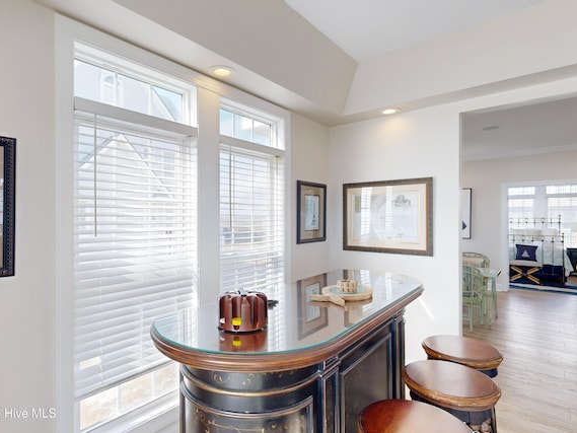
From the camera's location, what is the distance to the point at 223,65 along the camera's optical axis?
225cm

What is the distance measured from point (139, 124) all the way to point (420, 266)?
2684mm

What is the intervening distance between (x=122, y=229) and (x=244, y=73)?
1339 mm

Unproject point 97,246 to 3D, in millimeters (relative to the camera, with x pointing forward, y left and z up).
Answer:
(1870, 1070, -171)

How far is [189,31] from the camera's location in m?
1.87

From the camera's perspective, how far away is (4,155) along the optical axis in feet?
4.96

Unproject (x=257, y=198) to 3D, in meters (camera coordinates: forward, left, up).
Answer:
(2.98, 0.28, 0.16)

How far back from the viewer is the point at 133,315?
2.02m

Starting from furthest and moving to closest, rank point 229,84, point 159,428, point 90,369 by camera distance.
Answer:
point 229,84
point 159,428
point 90,369

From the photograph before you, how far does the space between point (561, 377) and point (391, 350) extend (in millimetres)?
2423

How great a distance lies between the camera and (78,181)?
1.79 metres

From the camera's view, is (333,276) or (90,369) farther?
(333,276)

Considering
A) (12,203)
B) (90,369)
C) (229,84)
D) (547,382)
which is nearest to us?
(12,203)

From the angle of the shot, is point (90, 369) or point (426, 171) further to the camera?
point (426, 171)

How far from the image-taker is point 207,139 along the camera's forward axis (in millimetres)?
2456

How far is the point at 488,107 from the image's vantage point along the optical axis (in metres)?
2.88

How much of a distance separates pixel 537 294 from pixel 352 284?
6.60 m

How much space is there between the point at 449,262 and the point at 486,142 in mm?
4104

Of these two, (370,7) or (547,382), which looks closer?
(370,7)

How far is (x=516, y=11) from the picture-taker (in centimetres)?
227

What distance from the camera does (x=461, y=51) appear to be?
2569 mm

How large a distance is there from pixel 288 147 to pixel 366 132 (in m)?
0.93

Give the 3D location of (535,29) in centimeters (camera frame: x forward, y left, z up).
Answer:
(227, -168, 127)
